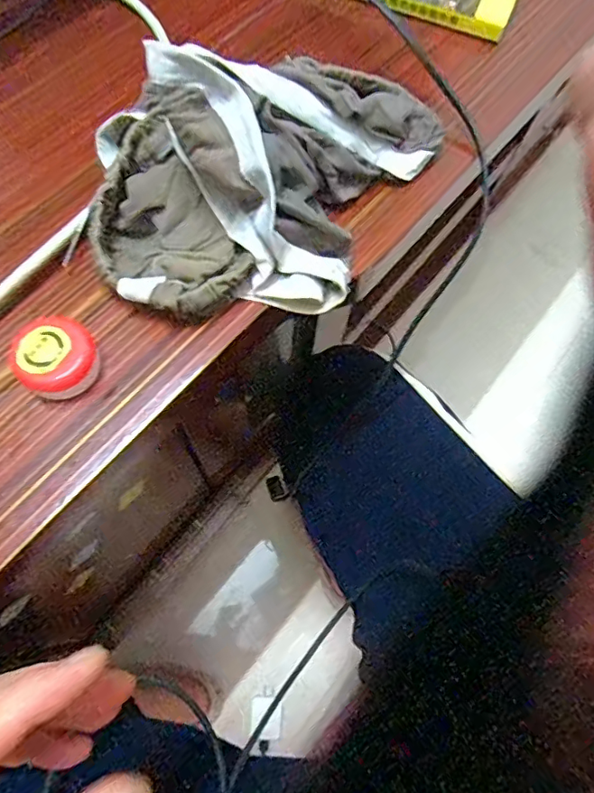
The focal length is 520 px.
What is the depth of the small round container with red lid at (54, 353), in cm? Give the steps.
Opposite edges: (7, 358), (100, 358)
Physical size ≈ 4.8 cm
Size in pixels = 100 − 7 = 93 px
Depth = focal length × physical size / size in pixels = 520 × 4.8 / 93 = 26.8 cm
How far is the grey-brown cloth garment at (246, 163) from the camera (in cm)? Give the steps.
Opposite edges: (95, 136), (444, 136)
Physical size ≈ 19.0 cm
Size in pixels = 444 − 95 = 349 px
Depth = focal length × physical size / size in pixels = 520 × 19.0 / 349 = 28.3 cm
